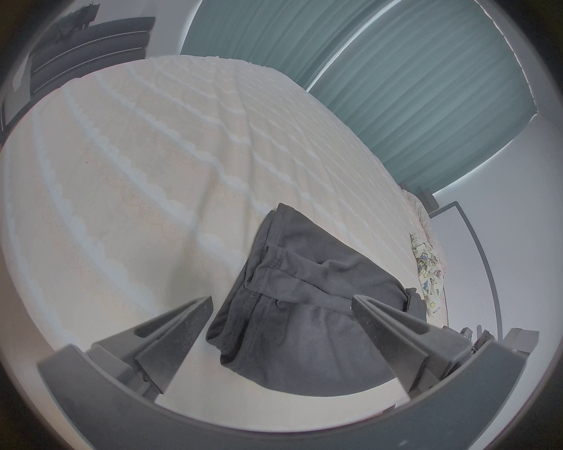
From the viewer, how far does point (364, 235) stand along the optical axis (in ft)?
1.027

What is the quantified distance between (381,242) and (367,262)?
0.500 ft

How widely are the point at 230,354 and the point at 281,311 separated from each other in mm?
60

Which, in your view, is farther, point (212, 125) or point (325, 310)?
point (212, 125)

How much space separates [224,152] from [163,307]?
19.3cm

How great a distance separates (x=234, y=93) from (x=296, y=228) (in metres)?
0.358

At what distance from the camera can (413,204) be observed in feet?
3.599

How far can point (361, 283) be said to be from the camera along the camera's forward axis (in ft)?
0.725

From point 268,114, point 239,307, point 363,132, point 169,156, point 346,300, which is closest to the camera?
point 239,307

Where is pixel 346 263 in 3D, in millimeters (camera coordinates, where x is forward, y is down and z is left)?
(219, 59, -101)

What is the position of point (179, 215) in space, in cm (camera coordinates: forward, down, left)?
(12.8, -0.9, 9.6)

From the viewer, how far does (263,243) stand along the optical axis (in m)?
0.154

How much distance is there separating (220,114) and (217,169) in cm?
13.9

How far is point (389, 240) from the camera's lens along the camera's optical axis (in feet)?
1.312

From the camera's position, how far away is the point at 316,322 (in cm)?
14.6

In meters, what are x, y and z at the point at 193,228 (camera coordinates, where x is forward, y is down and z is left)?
(0.132, 0.003, 0.082)

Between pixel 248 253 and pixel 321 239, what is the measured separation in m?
0.105

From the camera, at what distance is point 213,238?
139 millimetres

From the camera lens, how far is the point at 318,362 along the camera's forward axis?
0.120 meters

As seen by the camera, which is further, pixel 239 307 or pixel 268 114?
pixel 268 114

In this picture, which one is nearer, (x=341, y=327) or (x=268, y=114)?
(x=341, y=327)

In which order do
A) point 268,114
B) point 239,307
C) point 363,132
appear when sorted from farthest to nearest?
point 363,132 → point 268,114 → point 239,307

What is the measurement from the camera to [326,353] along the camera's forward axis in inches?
5.11
